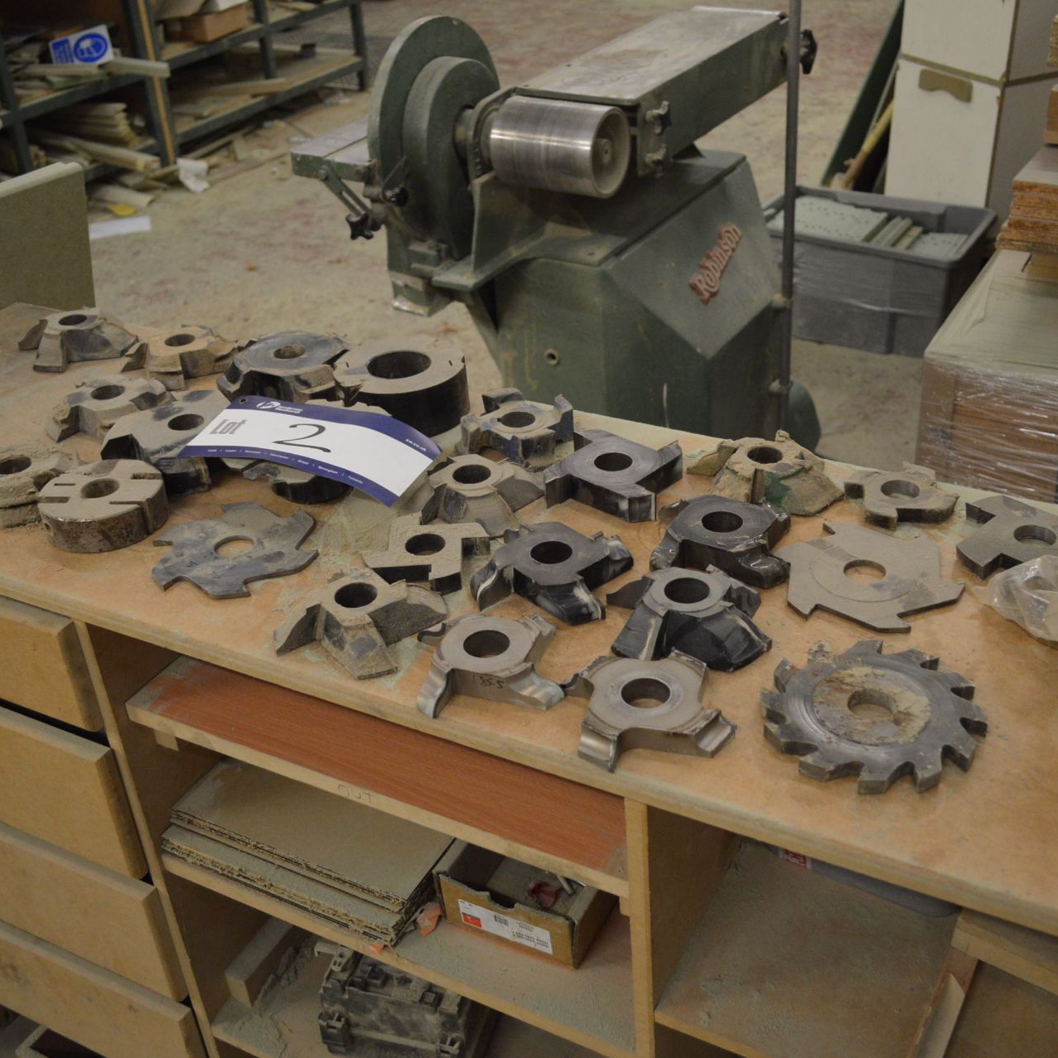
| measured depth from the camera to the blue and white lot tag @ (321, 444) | 1.57 metres. |
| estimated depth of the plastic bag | 1.43 metres. |
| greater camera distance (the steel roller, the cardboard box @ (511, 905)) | The steel roller. |
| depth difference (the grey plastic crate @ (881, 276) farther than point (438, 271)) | 0.92 metres. |
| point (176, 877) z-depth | 1.72 metres. |
